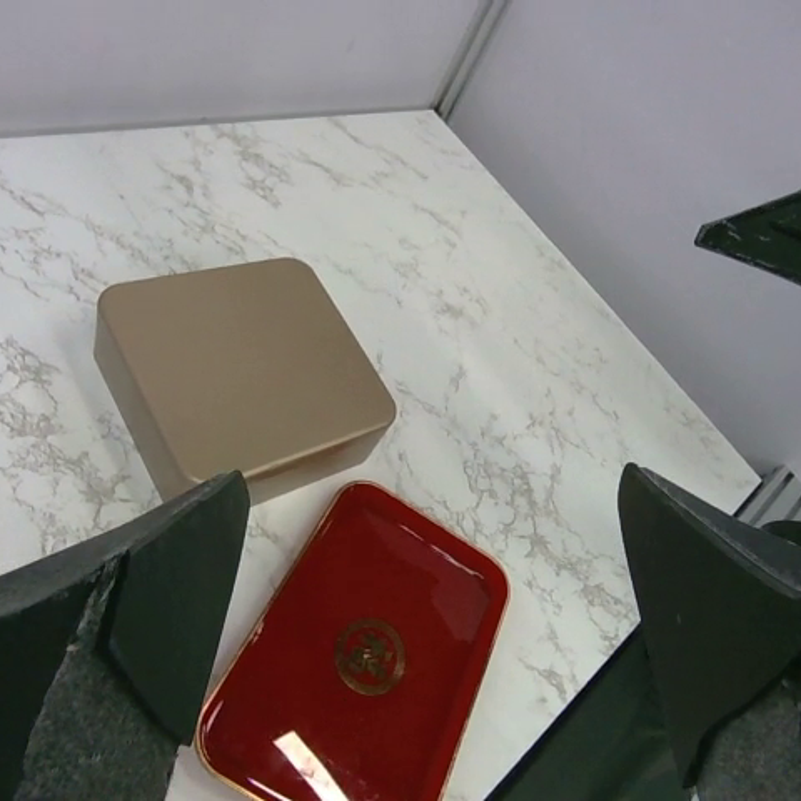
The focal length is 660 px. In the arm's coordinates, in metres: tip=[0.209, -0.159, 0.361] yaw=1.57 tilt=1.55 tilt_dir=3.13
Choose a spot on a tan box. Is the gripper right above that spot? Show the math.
Tan box: at (236, 367)
Where the gripper would land: (205, 754)
Offset right in the picture ~ -0.039 m (measured in the arm's xy plane; from this camera angle, the point appears right of the landing spot)
Offset up in the picture ~ 0.245 m
Picture right, in the arm's axes = (cos(yaw), sin(yaw)) = (cos(1.57), sin(1.57)) = (0.001, 1.000)
Picture up, in the arm's axes = (-sin(yaw), cos(yaw)) = (-1.000, 0.001)
Move = offset right * picture right + offset up * picture up = -0.039 * (0.001, 1.000) + 0.245 * (-1.000, 0.001) = (-0.245, -0.039) m
Target = tip + move = (0.209, -0.159) + (-0.245, -0.039) = (-0.036, -0.198) m
Distance to move = sqrt((-0.245)**2 + (-0.039)**2) = 0.248 m
Lined up (within 0.02 m)? 0.248 >= 0.02, so no
